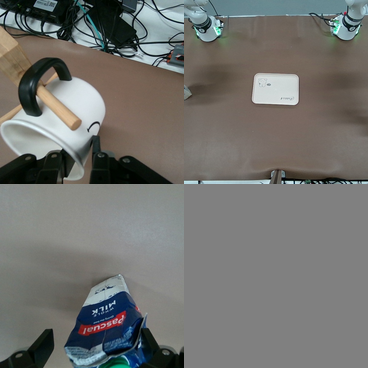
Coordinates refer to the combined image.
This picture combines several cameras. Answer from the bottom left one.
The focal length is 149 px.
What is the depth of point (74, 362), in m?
0.128
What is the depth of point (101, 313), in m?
0.184
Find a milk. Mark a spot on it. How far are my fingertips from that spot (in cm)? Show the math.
Where the fingertips would meet: at (97, 330), depth ~ 16.4 cm
Milk: at (106, 314), depth ~ 17.8 cm
Forward = object depth - fingertip depth = 17.8 - 16.4 = 1.4 cm
Right of the fingertips ~ 1.0 cm
Down from the fingertips ~ -1.4 cm
Distance = sqrt(forward**2 + right**2 + down**2) = sqrt(1.4**2 + 1.0**2 + (-1.4)**2) = 2.2 cm
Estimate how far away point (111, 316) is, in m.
0.170
